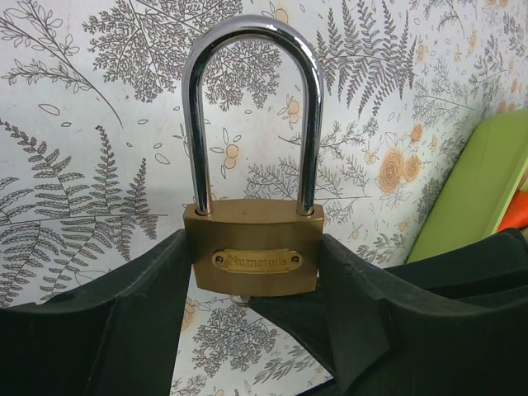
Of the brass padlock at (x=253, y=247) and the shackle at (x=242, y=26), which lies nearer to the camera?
shackle
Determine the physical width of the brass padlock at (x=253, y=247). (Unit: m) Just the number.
0.047
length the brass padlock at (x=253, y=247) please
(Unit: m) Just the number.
0.110
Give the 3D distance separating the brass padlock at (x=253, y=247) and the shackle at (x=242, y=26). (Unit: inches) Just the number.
3.2
